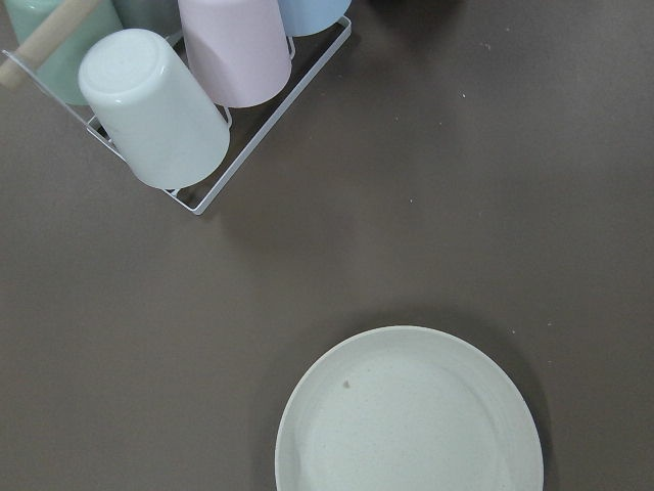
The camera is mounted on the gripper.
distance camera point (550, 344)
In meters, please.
0.391
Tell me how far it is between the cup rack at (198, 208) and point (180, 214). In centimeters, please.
2.3
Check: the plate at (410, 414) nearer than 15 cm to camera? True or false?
False.
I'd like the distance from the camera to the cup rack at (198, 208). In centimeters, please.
41.3
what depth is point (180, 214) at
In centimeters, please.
42.4
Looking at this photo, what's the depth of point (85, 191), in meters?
0.431
